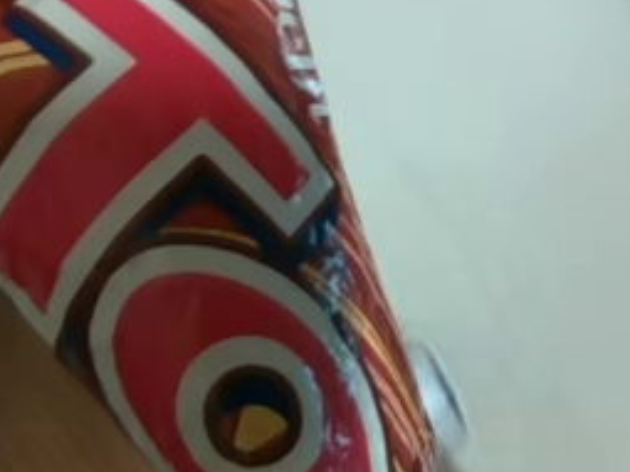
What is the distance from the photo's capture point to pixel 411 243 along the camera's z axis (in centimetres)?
66.6

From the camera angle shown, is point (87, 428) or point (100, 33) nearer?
point (100, 33)

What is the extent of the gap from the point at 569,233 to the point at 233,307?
22.38 inches

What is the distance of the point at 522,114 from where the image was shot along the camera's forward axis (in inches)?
22.60

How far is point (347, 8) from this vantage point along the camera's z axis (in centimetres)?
58.5

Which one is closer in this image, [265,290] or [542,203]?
[265,290]

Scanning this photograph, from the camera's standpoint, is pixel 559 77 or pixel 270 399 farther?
pixel 559 77

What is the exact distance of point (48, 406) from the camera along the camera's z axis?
50.4 cm

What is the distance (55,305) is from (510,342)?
2.094 feet

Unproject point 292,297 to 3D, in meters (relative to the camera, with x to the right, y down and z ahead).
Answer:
(-0.002, 0.006, 0.074)

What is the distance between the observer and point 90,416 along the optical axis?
1.715 feet

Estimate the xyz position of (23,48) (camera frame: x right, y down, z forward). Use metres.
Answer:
(-0.028, -0.018, 0.078)

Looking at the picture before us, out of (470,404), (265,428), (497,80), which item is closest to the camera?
(265,428)

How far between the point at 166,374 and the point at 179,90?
1.04 inches

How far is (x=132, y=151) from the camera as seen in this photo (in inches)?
2.90

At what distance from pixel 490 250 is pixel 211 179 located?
586 mm

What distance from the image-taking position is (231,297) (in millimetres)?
72

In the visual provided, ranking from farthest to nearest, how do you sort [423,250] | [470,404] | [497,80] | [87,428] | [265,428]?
[470,404] > [423,250] > [497,80] > [87,428] > [265,428]

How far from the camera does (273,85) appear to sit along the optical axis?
3.20 inches

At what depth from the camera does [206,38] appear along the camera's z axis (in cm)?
8.0

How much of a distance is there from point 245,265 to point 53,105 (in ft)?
0.076

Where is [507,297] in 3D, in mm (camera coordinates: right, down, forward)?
(159, 51, 656)

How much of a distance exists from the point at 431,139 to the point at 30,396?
336 millimetres
